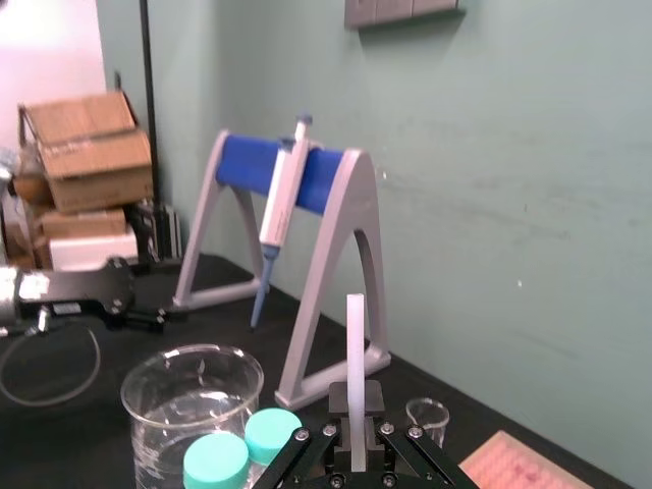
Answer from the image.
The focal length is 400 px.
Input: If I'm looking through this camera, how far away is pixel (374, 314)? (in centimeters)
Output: approximately 49.5 cm
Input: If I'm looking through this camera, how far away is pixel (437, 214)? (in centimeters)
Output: approximately 76.9 cm
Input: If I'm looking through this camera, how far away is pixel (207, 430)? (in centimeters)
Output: approximately 24.4 cm
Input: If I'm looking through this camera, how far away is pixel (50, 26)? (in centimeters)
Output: approximately 206.1 cm
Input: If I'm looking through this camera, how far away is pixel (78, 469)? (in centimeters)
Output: approximately 34.2 cm
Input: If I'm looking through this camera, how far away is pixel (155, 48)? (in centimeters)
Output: approximately 164.7 cm
